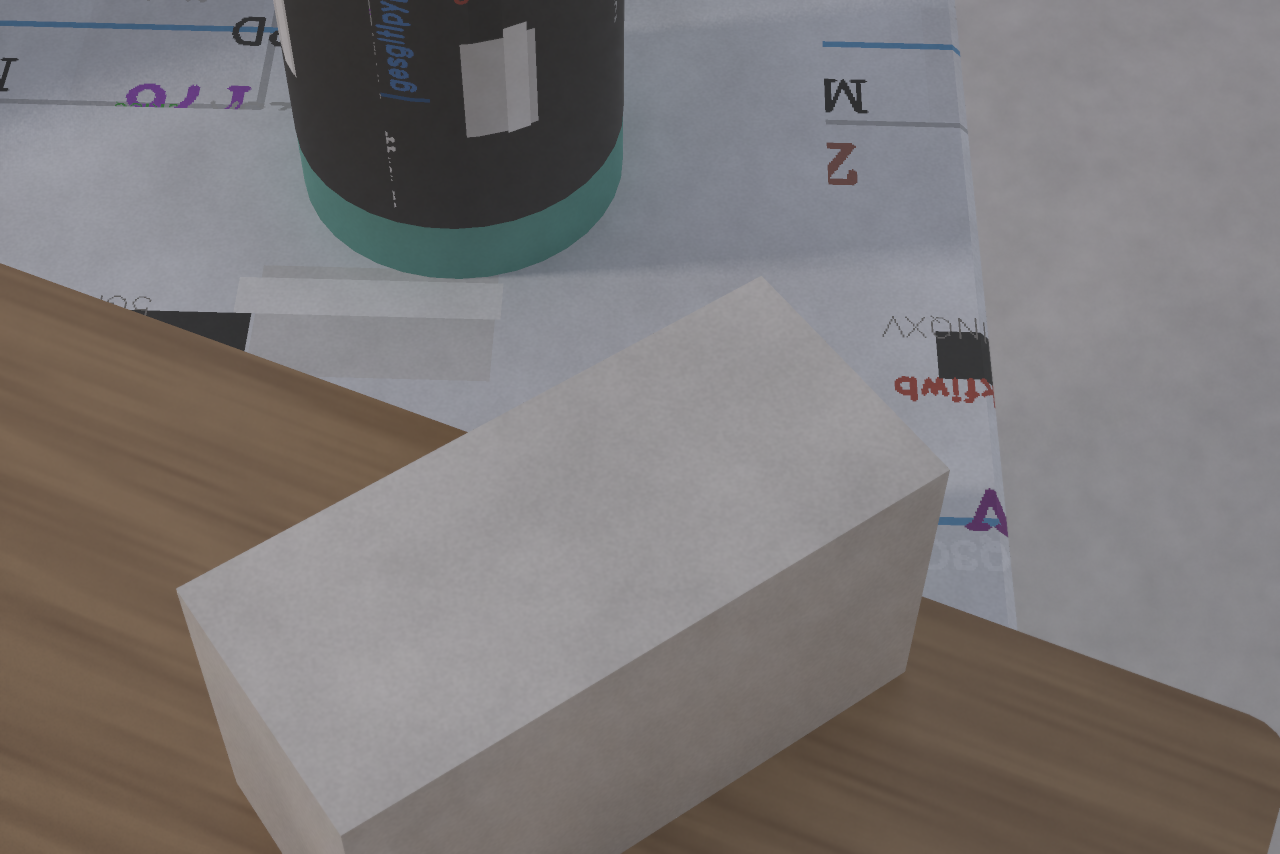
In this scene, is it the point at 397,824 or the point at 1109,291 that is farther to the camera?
the point at 1109,291

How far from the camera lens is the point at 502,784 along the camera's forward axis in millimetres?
295

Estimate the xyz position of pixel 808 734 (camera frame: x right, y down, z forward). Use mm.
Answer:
(29, 53, 354)

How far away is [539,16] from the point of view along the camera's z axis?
1.208 ft

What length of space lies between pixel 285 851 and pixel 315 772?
0.06m

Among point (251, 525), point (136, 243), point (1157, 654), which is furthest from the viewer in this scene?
point (1157, 654)

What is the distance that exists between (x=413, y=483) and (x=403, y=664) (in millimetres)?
32

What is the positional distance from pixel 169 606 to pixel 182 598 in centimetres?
7.3

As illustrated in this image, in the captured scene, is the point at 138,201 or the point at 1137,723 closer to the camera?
the point at 1137,723

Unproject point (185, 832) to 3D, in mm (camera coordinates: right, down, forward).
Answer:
(-76, 67, 342)

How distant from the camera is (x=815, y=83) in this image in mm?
452

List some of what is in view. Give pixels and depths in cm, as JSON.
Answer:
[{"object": "block", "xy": [579, 602], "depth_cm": 29.8}]

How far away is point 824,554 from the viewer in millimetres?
307

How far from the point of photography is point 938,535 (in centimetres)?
38.0

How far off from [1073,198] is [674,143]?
3.706 ft

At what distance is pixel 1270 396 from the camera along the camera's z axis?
55.50 inches

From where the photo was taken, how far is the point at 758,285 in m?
0.34

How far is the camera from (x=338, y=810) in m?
0.28
